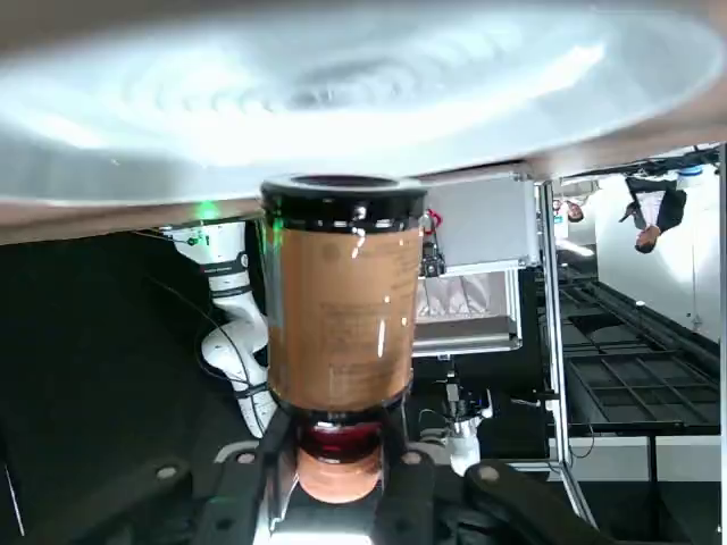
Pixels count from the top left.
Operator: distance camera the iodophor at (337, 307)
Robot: 110 mm.
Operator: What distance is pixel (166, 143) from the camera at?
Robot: 159 mm.
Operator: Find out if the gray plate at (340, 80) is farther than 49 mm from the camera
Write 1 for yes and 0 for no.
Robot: 1
